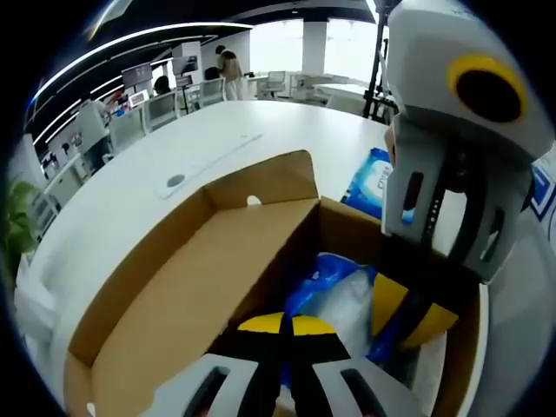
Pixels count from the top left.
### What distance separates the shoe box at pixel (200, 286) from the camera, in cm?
Roughly 10.9 centimeters.

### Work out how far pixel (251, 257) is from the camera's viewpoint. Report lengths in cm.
Roughly 10.9 centimeters.

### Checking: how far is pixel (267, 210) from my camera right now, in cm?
Roughly 15.4 centimeters.

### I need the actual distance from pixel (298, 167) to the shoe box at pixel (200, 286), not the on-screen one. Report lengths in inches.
Roughly 4.4 inches.

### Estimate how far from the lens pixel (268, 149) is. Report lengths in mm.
Roughly 371 millimeters.

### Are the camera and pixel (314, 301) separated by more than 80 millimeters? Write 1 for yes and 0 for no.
1

